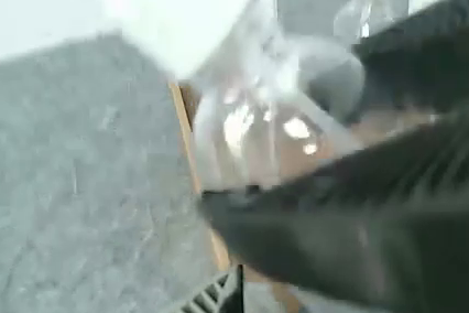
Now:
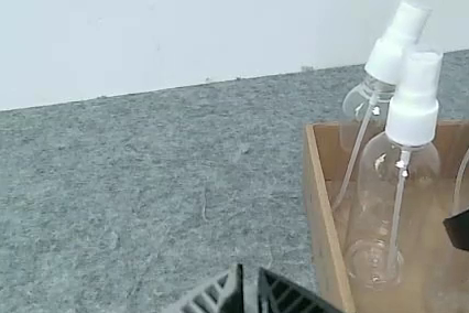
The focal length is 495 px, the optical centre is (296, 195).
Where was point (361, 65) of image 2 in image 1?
hidden
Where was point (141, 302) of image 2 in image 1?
[13, 295]
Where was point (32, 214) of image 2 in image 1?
out of view
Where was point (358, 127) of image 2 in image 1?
hidden
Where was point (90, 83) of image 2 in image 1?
out of view
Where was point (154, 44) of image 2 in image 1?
out of view
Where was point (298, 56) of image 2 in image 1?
hidden
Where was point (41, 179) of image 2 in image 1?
out of view
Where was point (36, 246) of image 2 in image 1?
out of view
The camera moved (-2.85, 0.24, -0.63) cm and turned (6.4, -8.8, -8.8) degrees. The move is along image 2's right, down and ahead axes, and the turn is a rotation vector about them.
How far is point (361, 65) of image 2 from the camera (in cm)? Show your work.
In image 1: hidden, so can't triangulate
Depth ≈ 51.3 cm
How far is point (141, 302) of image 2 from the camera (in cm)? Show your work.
In image 1: (13, 295)
Lens distortion: small
With the camera's turn undone = (13, 295) rotated by (-6.4, 8.8, 8.8) degrees = (86, 307)
Disparity in x = 86 − 141 = -55 px
Pixels from centre = 86 − 296 = -210 px
Depth = (focal length × move right − pixels from centre × move ahead) ÷ disparity = (495 × (-2.85) − (-210) × (-0.63)) ÷ (-55) = (-1410.75 − 132.3) ÷ (-55) = -1543.05 ÷ (-55) = 28.1 cm
